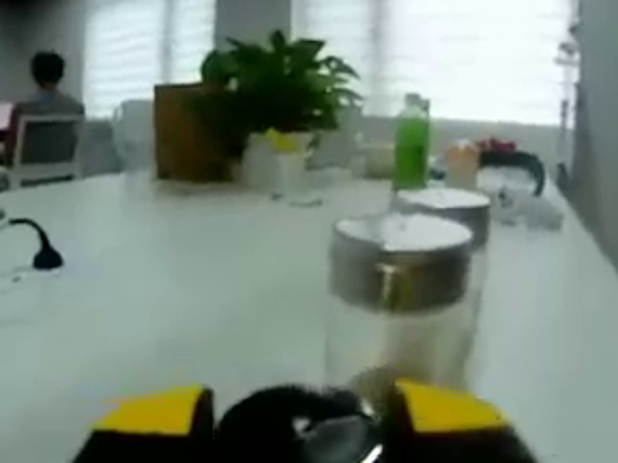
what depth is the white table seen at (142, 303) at About 383 mm.
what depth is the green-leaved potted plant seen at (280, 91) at About 965 mm.
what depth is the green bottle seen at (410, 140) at About 789 mm.
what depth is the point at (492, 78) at About 2196 mm.
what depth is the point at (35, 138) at About 2083 mm.
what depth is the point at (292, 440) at About 105 mm.
